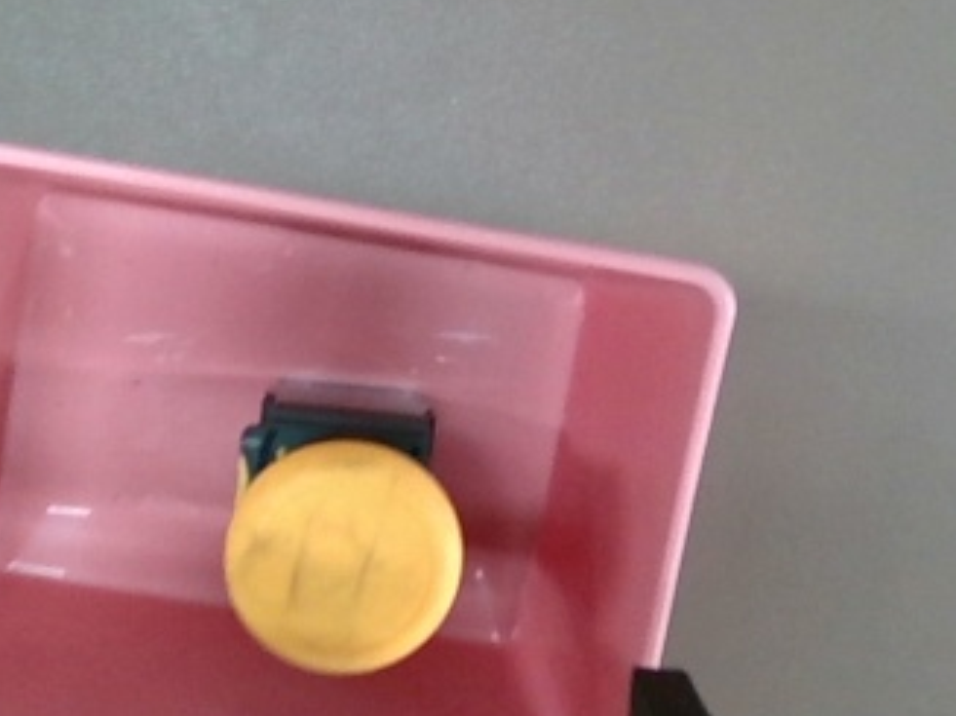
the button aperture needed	3.8 cm
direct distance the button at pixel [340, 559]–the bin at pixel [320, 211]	5.7 cm
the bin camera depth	19.0 cm
